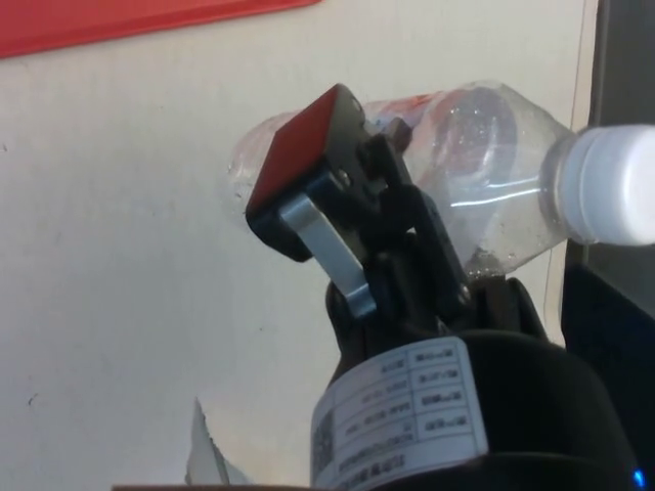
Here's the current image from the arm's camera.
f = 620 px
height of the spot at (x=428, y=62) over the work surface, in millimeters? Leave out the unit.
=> 0
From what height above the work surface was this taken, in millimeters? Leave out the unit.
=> 536
